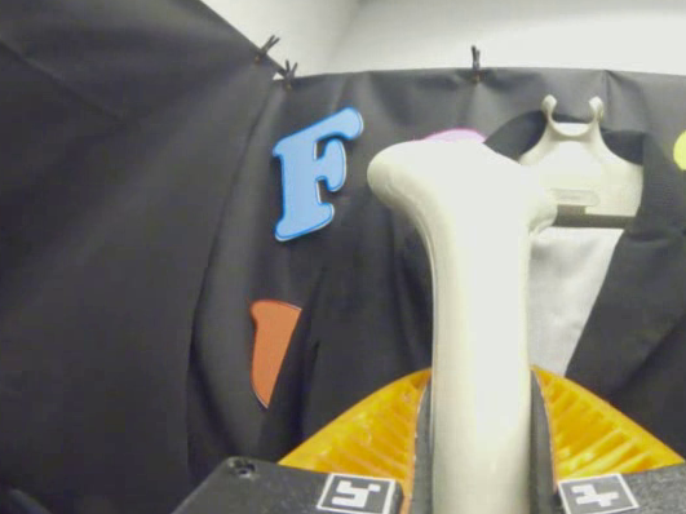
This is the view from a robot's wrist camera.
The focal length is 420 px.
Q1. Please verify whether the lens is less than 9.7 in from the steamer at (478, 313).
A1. yes

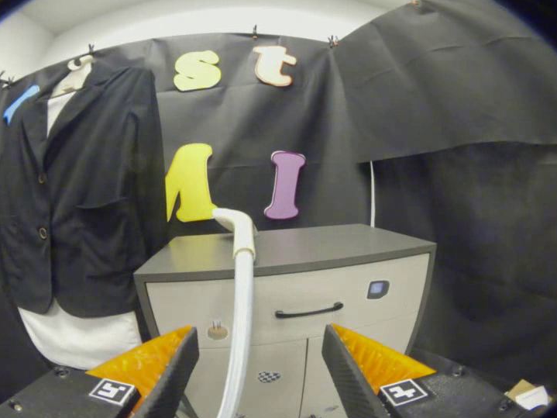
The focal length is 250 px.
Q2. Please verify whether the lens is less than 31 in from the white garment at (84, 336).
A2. yes

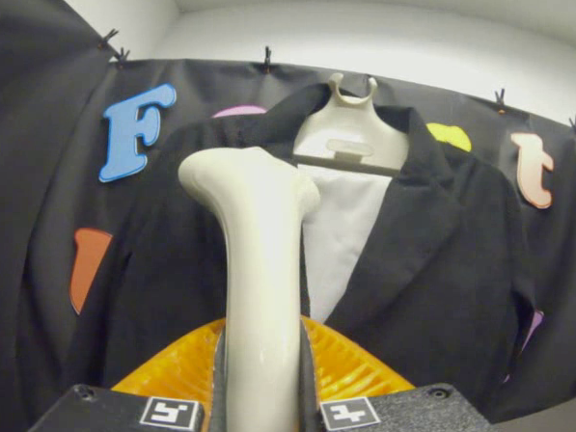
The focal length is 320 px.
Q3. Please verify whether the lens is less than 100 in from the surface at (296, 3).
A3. yes

